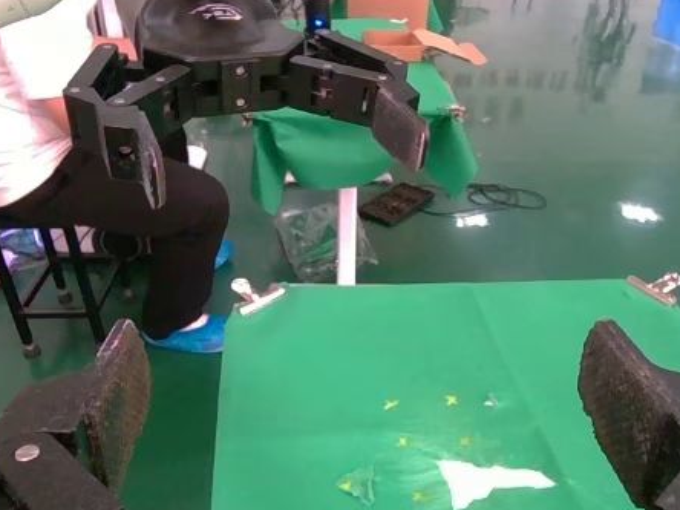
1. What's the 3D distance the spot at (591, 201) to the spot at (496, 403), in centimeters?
approx. 200 cm
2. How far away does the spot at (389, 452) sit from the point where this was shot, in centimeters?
approx. 61 cm
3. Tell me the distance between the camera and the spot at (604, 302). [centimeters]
approx. 82 cm
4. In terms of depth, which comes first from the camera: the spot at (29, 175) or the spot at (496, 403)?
the spot at (496, 403)
